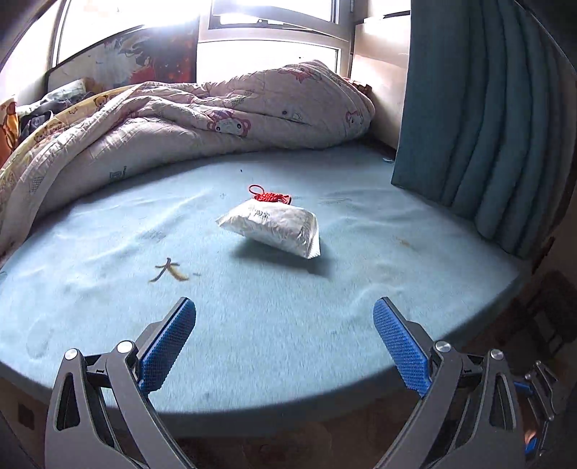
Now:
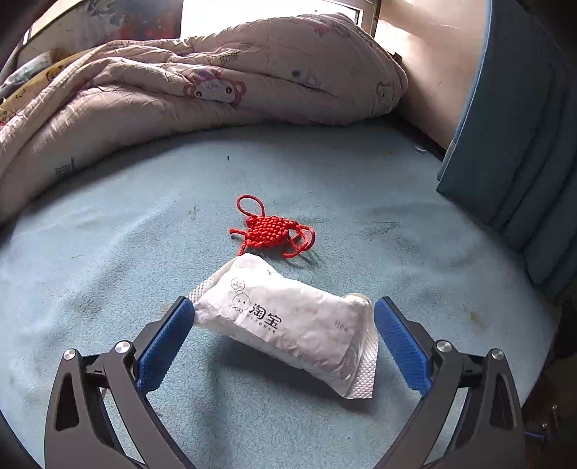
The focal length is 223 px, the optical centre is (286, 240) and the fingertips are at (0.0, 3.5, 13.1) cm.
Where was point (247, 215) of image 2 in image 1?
[254, 194]
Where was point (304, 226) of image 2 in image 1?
[286, 196]
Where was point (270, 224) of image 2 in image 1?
[267, 195]
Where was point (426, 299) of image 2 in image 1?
[362, 230]
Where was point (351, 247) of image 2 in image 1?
[315, 208]
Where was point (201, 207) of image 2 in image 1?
[227, 193]
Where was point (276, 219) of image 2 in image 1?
[270, 194]
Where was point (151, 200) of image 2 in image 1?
[193, 191]
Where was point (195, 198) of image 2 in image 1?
[222, 189]
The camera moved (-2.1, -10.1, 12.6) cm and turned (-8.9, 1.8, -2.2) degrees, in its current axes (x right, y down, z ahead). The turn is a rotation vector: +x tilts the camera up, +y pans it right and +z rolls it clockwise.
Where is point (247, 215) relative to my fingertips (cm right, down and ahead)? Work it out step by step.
In image 1: (254, 194)
Lens distortion: small
With the camera's turn undone = (254, 194) rotated by (8.9, -1.8, 2.2) degrees = (248, 155)
Parallax in y = 155 - 215 = -60 px
Pixels from centre = 155 - 240 = -85 px
Depth = (focal length · move down - pixels from centre · move ahead) / parallax = (223 · (-10.1) - (-85) · 12.6) / (-60) = (-2252.3 - (-1071)) / (-60) = -1181.3 / (-60) = 19.7 cm
Right of the camera = (x - centre x) · depth / focal length = (247 - 286) · 19.7 / 223 = -3.4 cm
Down from the camera = (y - centre y) · depth / focal length = (215 - 240) · 19.7 / 223 = -2.2 cm
From the fingertips = (right, down, depth) - fingertips = (-3.4, -2.2, 19.7) - (0.0, 3.5, 13.1) = (-3.4, -5.7, 6.6) cm
Between the fingers? no
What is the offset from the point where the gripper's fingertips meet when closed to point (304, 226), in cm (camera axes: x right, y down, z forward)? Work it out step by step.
In image 1: (286, 196)
Lens distortion: small
With the camera's turn undone = (286, 196) rotated by (8.9, -1.8, 2.2) degrees = (281, 158)
Parallax in y = 158 - 226 = -68 px
Pixels from centre = 158 - 240 = -82 px
Depth = (focal length · move down - pixels from centre · move ahead) / parallax = (223 · (-10.1) - (-82) · 12.6) / (-68) = (-2252.3 - (-1033.2)) / (-68) = -1219.1 / (-68) = 17.9 cm
Right of the camera = (x - centre x) · depth / focal length = (304 - 286) · 17.9 / 223 = 1.4 cm
Down from the camera = (y - centre y) · depth / focal length = (226 - 240) · 17.9 / 223 = -1.1 cm
From the fingertips = (right, down, depth) - fingertips = (1.4, -1.1, 17.9) - (0.0, 3.5, 13.1) = (1.4, -4.6, 4.8) cm
Between the fingers? no
